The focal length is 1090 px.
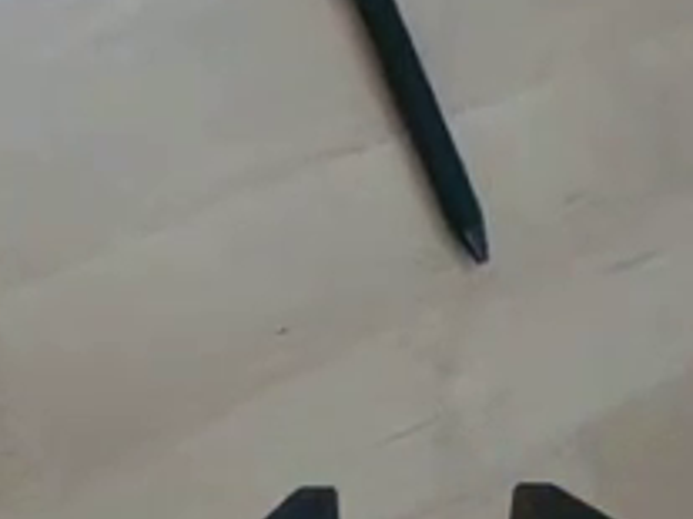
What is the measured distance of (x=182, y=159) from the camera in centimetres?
27.6

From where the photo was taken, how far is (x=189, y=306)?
27.4 centimetres

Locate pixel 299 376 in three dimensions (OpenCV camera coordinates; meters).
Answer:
(-0.012, 0.031, 0.283)

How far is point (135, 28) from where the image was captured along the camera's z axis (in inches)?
10.80

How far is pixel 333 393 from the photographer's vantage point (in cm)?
28.5

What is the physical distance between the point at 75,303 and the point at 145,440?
0.125 feet

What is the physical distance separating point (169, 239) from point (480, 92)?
0.098m

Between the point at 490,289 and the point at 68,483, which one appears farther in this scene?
the point at 490,289

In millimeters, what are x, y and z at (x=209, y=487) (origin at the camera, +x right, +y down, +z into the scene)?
(-35, 58, 272)

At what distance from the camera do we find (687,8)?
1.098 feet

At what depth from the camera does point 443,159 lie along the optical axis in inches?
11.66

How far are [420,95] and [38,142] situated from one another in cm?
10.0

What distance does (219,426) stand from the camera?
27.4 centimetres

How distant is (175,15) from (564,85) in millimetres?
113

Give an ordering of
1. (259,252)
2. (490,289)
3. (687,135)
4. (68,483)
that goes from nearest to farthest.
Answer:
(68,483) → (259,252) → (490,289) → (687,135)

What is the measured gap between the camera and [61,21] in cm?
26.8

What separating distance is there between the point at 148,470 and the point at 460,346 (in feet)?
0.301

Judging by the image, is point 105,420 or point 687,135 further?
point 687,135

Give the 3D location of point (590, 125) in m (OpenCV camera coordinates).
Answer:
(0.070, -0.038, 0.320)

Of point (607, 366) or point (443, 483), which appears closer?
point (443, 483)

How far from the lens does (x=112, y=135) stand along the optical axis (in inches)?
10.65

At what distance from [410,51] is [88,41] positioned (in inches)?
3.30

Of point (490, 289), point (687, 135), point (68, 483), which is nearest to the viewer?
point (68, 483)
